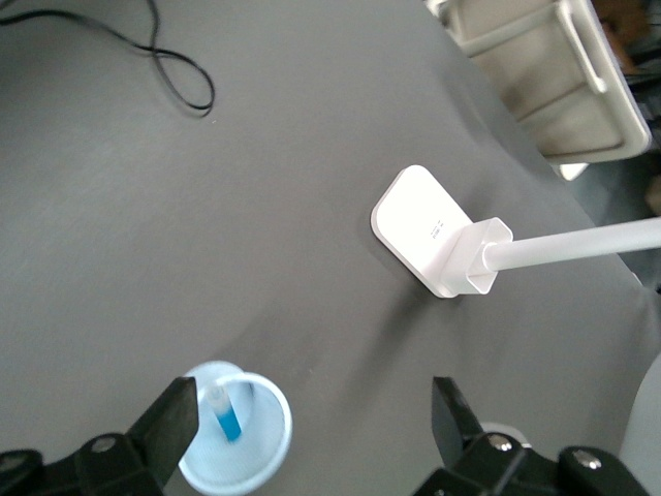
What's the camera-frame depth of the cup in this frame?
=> 379 millimeters
